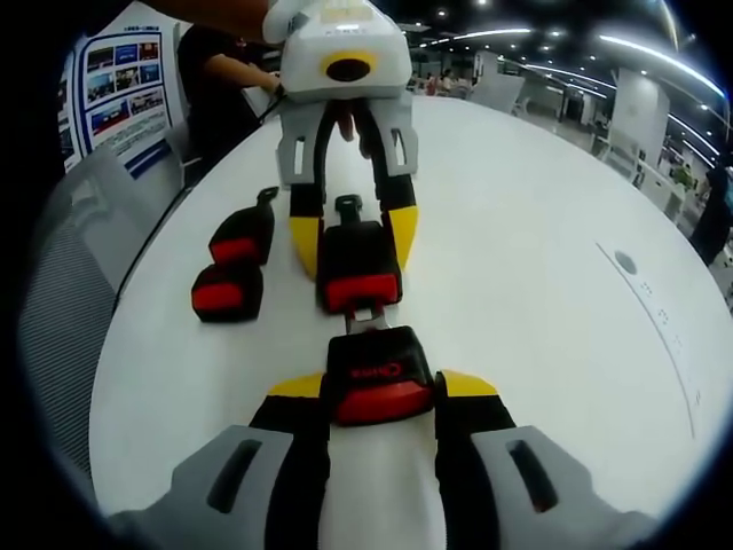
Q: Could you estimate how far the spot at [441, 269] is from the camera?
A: roughly 193 mm
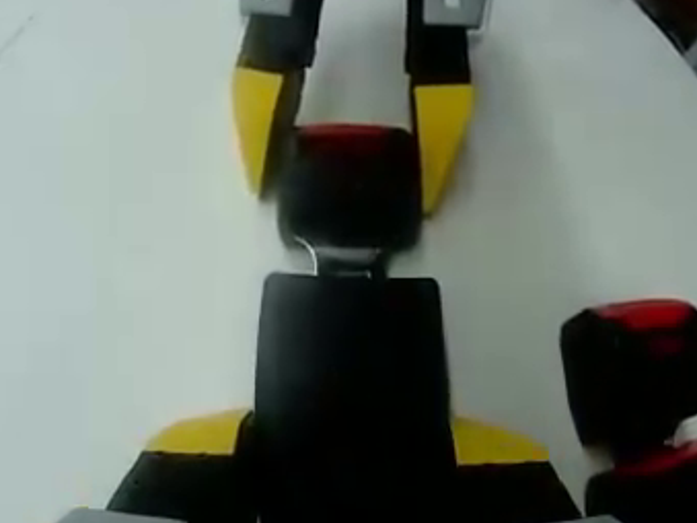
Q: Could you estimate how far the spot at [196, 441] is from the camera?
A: roughly 91 mm
